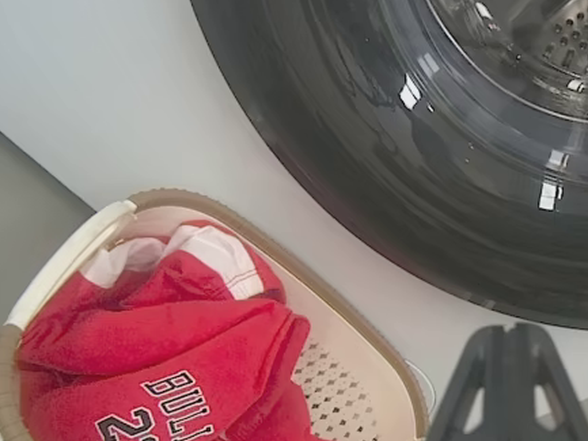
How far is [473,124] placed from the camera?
434 millimetres

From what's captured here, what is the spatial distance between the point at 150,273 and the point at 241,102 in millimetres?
139

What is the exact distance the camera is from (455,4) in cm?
41.7

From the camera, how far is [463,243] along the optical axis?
43.7 centimetres

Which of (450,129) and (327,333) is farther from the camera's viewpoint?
(327,333)

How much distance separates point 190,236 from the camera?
0.513 m

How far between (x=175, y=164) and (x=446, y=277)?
221mm

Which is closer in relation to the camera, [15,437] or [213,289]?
[15,437]

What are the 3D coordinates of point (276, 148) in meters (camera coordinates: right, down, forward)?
(-0.010, -0.046, 0.456)

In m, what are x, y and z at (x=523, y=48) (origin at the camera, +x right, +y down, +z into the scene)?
(0.146, -0.114, 0.417)

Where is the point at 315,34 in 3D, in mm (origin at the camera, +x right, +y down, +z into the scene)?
(13, -108, 404)

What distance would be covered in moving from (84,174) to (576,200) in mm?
380

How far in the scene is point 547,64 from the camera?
41.5 centimetres

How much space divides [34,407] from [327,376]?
0.730ft

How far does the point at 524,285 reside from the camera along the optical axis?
433 millimetres

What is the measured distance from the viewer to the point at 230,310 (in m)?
0.454

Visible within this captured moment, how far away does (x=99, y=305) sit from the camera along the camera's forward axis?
0.479 m

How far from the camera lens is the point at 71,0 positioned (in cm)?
49.6

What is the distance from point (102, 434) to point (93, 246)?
0.371 ft

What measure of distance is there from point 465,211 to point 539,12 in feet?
0.450
